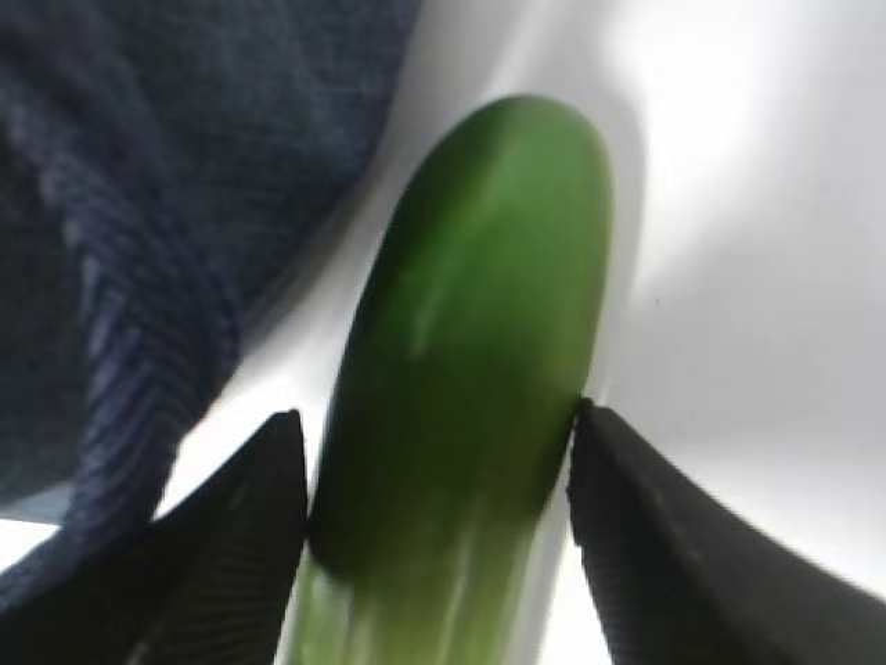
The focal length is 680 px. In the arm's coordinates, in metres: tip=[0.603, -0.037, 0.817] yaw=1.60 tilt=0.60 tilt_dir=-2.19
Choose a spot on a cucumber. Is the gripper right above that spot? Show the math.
Cucumber: pixel (471, 362)
Going straight down, the gripper lands at: (439, 449)
Gap right in the image ≈ 0.008 m
Gap up in the image ≈ 0.017 m
Image right, in the arm's axes = (cos(yaw), sin(yaw)) = (cos(1.60), sin(1.60)) = (-0.029, 1.000)
Image up, in the arm's axes = (-sin(yaw), cos(yaw)) = (-1.000, -0.029)
Move = gap right · image right + gap up · image up = 0.008 · (-0.029, 1.000) + 0.017 · (-1.000, -0.029) = (-0.017, 0.008) m
Target = tip + move = (0.603, -0.037) + (-0.017, 0.008) = (0.586, -0.029) m
Distance to move = √((-0.017)² + 0.008²) = 0.019 m
Lined up (within 0.02 m)? 0.019 < 0.02, so yes
